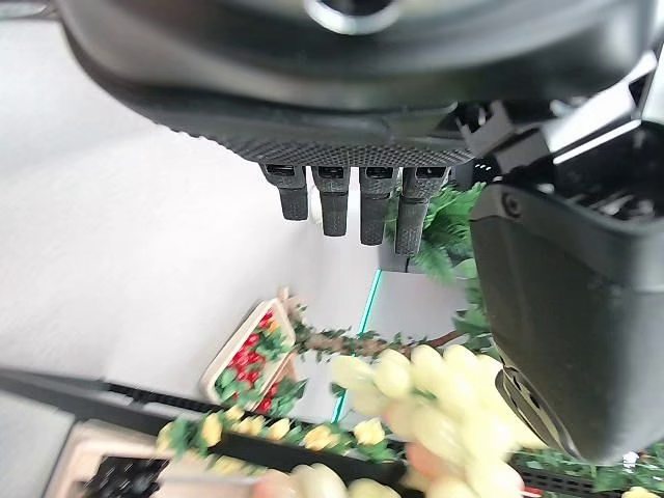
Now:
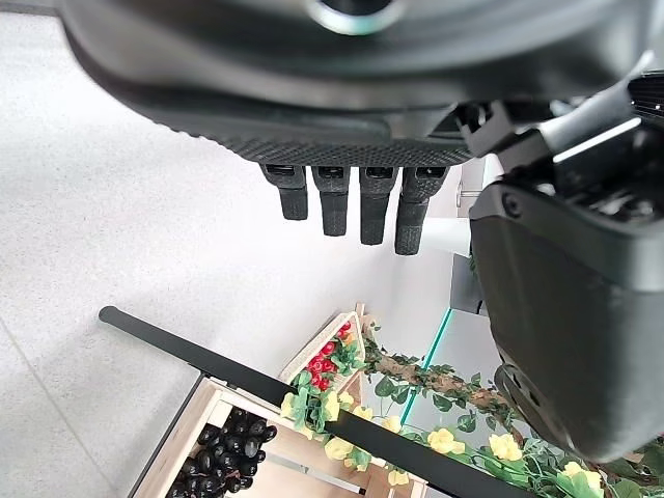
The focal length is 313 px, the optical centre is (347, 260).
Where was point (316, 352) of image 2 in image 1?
[238, 347]
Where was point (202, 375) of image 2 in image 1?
[78, 418]
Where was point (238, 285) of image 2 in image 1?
[130, 299]
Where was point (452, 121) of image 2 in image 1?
on the gripper
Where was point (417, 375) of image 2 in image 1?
[346, 345]
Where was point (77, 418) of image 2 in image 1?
out of view
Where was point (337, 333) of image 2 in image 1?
[260, 323]
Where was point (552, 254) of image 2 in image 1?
on the gripper
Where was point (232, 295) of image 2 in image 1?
[126, 310]
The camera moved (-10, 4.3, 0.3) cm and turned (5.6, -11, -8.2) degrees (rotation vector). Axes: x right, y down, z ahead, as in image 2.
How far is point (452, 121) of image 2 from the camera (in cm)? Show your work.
Same point in image 1: it moves with the camera, so can't triangulate
Depth ≈ 6.4 cm
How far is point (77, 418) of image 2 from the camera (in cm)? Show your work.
Same point in image 1: out of view, so can't triangulate
Depth ≈ 58.6 cm
